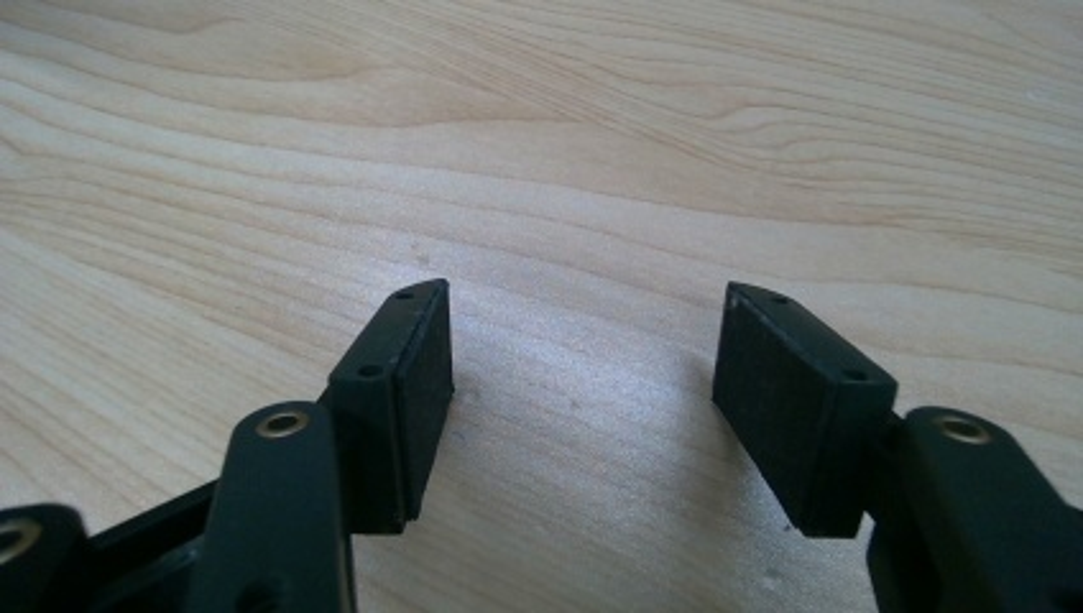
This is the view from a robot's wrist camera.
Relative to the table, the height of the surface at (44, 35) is 0 cm.
